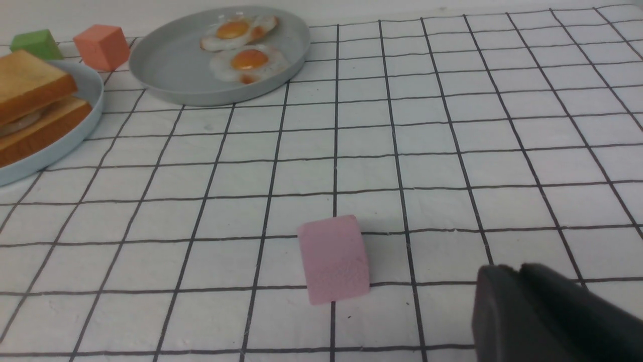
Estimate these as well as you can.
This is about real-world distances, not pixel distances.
What is the distance between point (236, 85) and point (24, 241), measured point to point?

22.4 cm.

Can you estimate how far point (268, 233) is from point (15, 131)?

24.9 cm.

What is the distance between point (62, 90) and point (388, 106), measured point to point?

28.2 cm.

Say whether point (268, 233) sits closer to the lens than point (15, 131) does.

Yes.

How far back from the lens is point (474, 238)?

29.0 cm.

